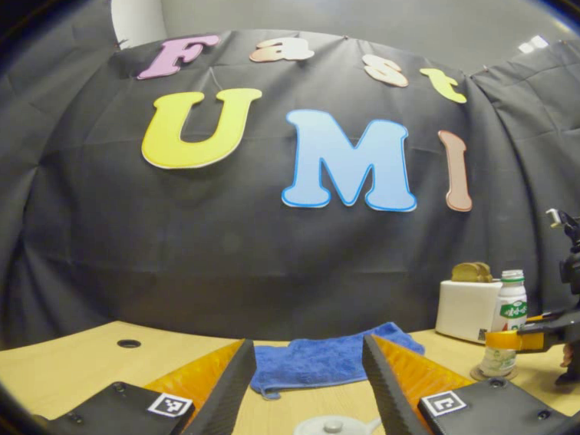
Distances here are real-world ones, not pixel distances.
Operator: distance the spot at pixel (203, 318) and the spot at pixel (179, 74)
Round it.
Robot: Approximately 90 centimeters.
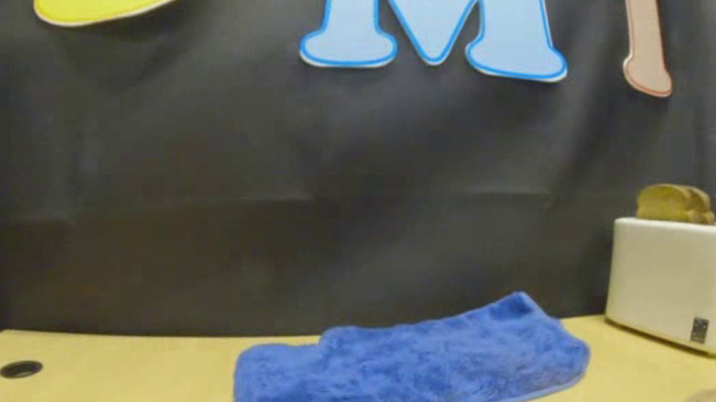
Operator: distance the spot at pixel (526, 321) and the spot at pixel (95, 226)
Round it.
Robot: Approximately 55 centimeters.
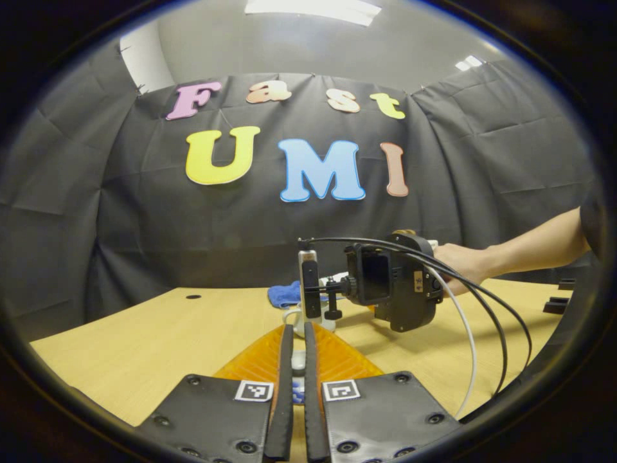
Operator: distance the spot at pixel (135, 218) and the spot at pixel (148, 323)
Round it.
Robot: Approximately 60 centimeters.
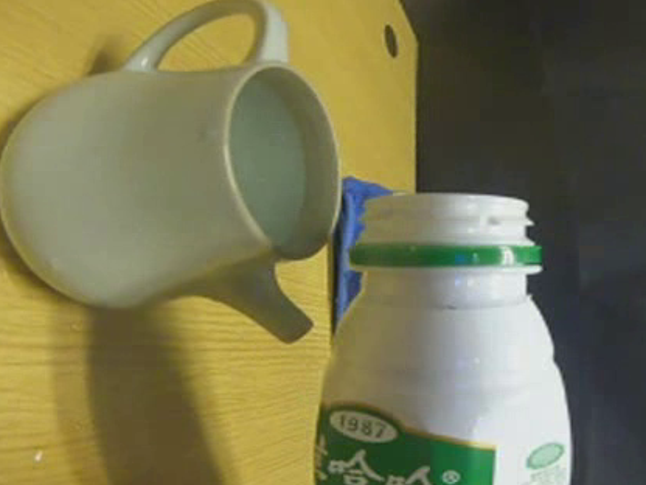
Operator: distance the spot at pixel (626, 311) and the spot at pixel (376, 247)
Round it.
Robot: Approximately 43 centimeters.
